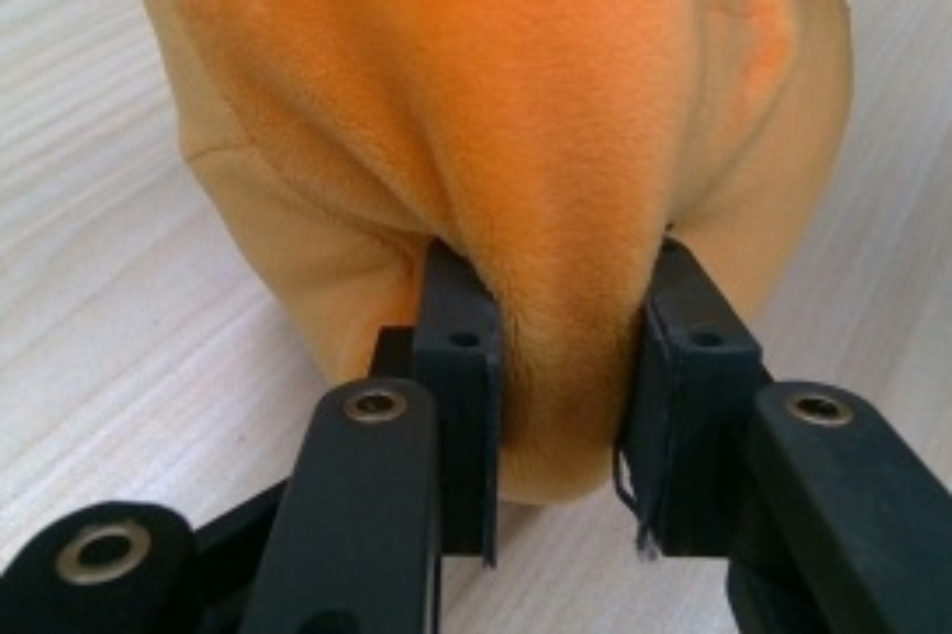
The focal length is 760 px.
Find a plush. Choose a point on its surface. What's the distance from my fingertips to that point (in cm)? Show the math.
Where the fingertips would meet: at (551, 302), depth ≈ 11.4 cm
Plush: at (505, 40), depth ≈ 7.6 cm
Forward = object depth - fingertip depth = 7.6 - 11.4 = -3.8 cm
Right of the fingertips ≈ -0.8 cm
Down from the fingertips ≈ -2.9 cm
Total distance = sqrt(forward^2 + right^2 + down^2) = sqrt((-3.8)^2 + (-0.8)^2 + (-2.9)^2) = 4.8 cm
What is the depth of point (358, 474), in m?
0.062
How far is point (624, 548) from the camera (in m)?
0.146
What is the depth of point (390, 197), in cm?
9.1
